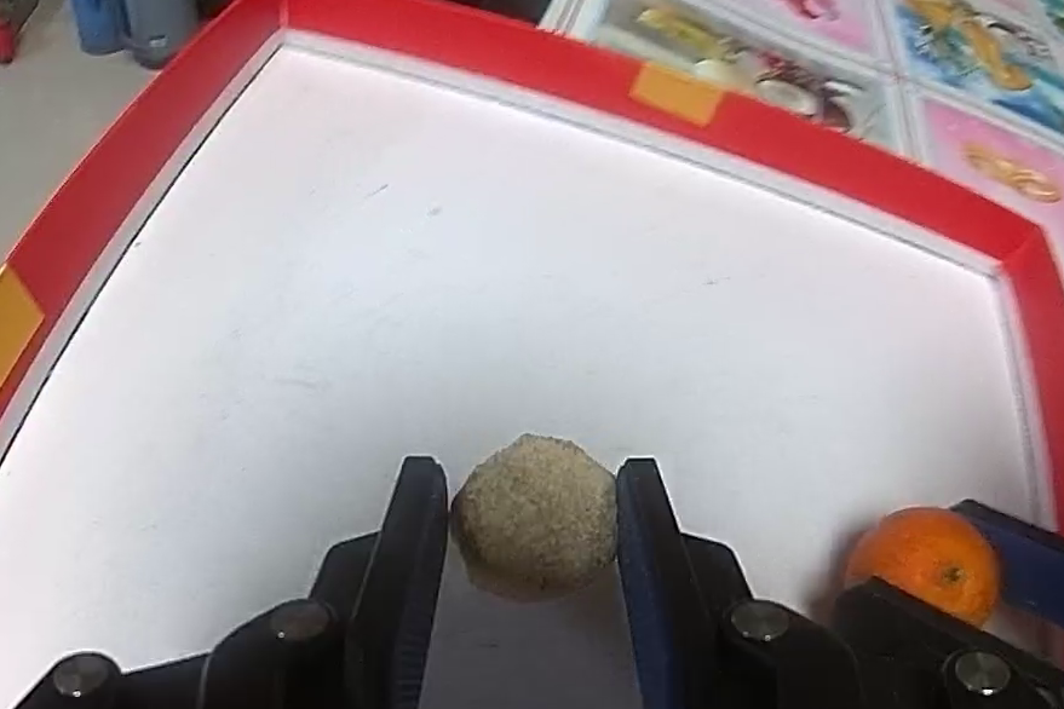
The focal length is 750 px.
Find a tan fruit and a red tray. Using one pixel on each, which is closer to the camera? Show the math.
Tan fruit: at (535, 534), depth: about 11.2 cm
Red tray: at (406, 13), depth: about 20.7 cm
Compare the depths: 11.2 < 20.7
Closer to the camera: tan fruit
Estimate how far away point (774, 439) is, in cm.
16.7
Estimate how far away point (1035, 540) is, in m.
0.12
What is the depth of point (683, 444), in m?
0.16
